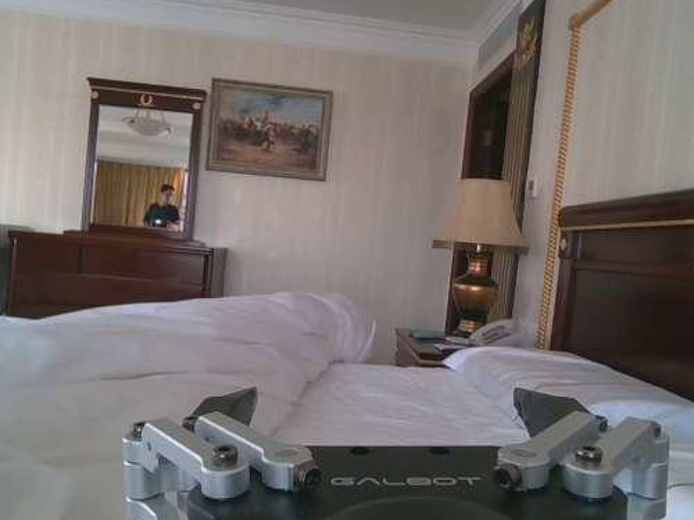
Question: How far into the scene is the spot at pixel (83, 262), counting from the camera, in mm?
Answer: 3035 millimeters

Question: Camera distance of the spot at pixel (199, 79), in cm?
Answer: 347.7 centimeters

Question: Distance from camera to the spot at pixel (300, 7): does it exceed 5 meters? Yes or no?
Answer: no

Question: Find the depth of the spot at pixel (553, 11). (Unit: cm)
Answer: 237.1 centimeters

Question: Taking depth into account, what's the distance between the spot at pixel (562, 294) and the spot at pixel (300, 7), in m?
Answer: 2.527 meters

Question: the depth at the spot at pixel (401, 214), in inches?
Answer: 140.3 inches

